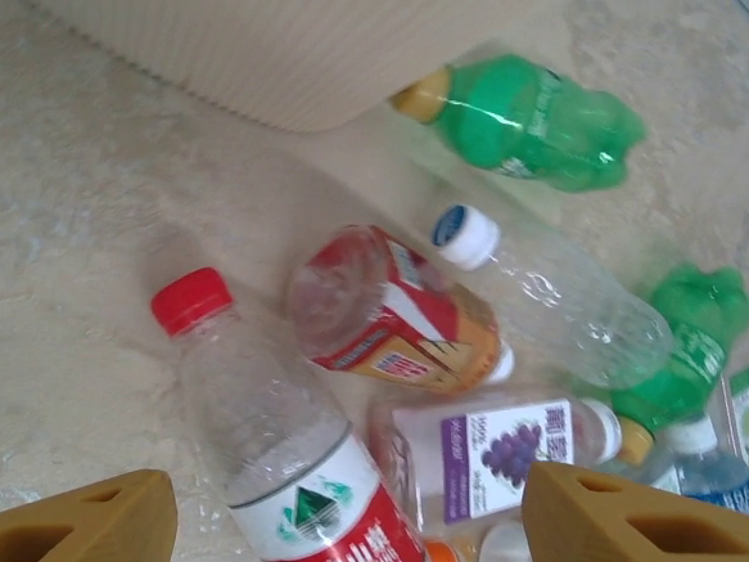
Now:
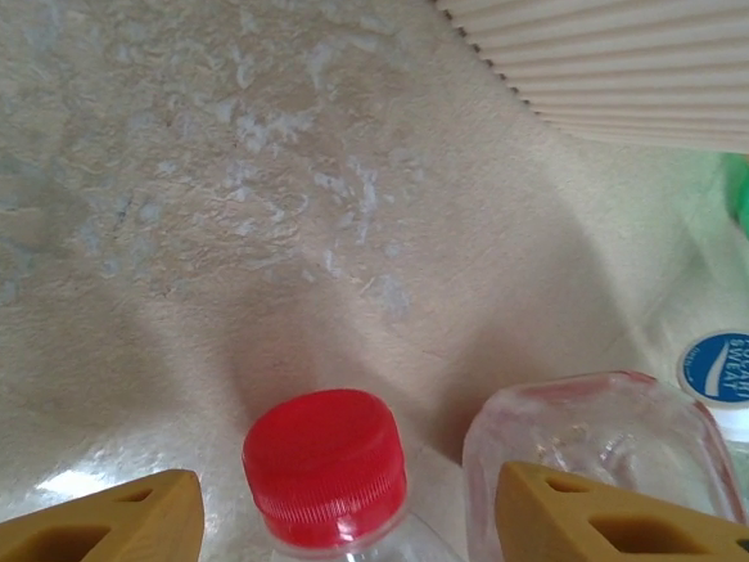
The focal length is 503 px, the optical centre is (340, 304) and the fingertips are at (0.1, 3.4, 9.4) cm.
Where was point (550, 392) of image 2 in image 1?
[319, 257]
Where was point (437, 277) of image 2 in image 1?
[249, 220]
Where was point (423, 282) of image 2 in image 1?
[241, 224]
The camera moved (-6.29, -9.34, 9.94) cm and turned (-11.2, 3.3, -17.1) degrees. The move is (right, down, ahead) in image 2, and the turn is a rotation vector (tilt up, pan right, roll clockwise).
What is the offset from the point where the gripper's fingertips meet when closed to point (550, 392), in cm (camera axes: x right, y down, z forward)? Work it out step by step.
Same point in image 1: (319, 257)
Lens distortion: small
Corrected for the turn = (319, 257) rotated by (11.2, -3.3, 17.1) degrees = (319, 147)
Parallax in y = 147 - 392 = -245 px
Pixels from centre = 147 - 304 = -157 px
Depth = (focal length * move down - pixels from centre * move ahead) / parallax = (503 * (-9.34) - (-157) * 9.94) / (-245) = (-4698.02 - (-1560.58)) / (-245) = -3137.44 / (-245) = 12.8 cm
Right of the camera = (x - centre x) * depth / focal length = (550 - 340) * 12.8 / 503 = 5.3 cm
Down from the camera = (y - centre y) * depth / focal length = (392 - 304) * 12.8 / 503 = 2.2 cm
Offset = (right, down, depth) - fingertips = (5.3, 2.2, 12.8) - (0.1, 3.4, 9.4) = (5.2, -1.2, 3.4) cm
Between the fingers? no
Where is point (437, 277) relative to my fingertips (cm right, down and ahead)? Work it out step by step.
Same point in image 1: (249, 220)
Lens distortion: small
Corrected for the turn = (249, 220) rotated by (11.2, -3.3, 17.1) degrees = (259, 84)
Parallax in y = 84 - 277 = -193 px
Pixels from centre = 84 - 304 = -220 px
Depth = (focal length * move down - pixels from centre * move ahead) / parallax = (503 * (-9.34) - (-220) * 9.94) / (-193) = (-4698.02 - (-2186.8)) / (-193) = -2511.22 / (-193) = 13.0 cm
Right of the camera = (x - centre x) * depth / focal length = (437 - 340) * 13.0 / 503 = 2.5 cm
Down from the camera = (y - centre y) * depth / focal length = (277 - 304) * 13.0 / 503 = -0.7 cm
Offset = (right, down, depth) - fingertips = (2.5, -0.7, 13.0) - (0.1, 3.4, 9.4) = (2.4, -4.1, 3.6) cm
Between the fingers? no
